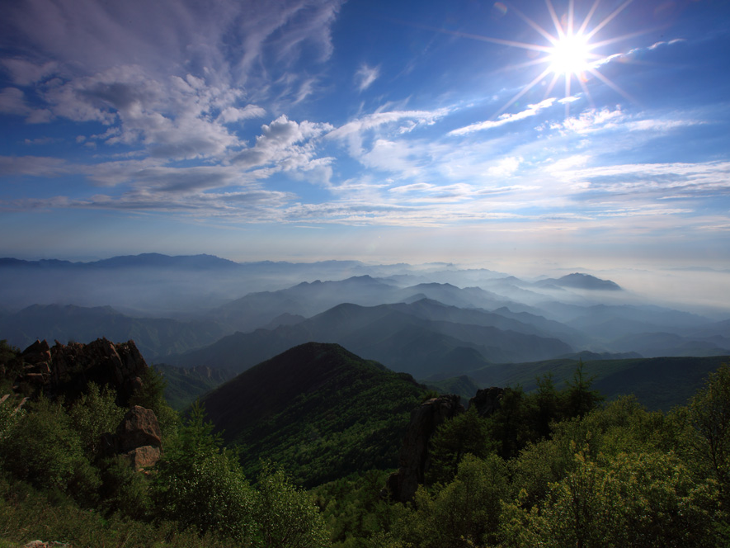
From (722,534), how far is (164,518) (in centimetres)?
2698

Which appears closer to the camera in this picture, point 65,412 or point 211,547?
point 211,547

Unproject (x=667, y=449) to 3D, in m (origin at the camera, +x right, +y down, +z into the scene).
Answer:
(23.59, 13.84, 27.24)

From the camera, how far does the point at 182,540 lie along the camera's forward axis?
549 inches

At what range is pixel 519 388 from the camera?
50761 millimetres

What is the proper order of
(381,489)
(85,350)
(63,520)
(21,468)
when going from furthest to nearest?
(381,489) → (85,350) → (21,468) → (63,520)

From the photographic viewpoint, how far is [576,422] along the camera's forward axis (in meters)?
36.4

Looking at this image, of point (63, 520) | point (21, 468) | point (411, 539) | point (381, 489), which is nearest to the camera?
point (63, 520)

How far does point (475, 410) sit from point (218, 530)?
3116 centimetres

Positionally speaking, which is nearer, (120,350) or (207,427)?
(207,427)

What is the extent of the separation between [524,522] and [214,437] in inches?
904

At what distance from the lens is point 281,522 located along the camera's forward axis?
19.6 m

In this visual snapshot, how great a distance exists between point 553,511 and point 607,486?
2765mm

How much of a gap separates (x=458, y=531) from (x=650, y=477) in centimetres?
1247

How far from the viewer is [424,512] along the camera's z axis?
26.4 metres

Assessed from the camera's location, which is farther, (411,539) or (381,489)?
(381,489)

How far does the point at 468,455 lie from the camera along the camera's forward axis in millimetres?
31467

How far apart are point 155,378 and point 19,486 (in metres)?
26.5

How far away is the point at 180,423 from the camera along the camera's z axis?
39.4 m

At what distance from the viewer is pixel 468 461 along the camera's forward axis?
2768 centimetres

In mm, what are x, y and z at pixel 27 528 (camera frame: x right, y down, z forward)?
(-13254, 9966, 11769)

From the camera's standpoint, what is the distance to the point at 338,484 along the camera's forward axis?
58.0 m

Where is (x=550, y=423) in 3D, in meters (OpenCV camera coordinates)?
(20.17, 16.58, 37.29)
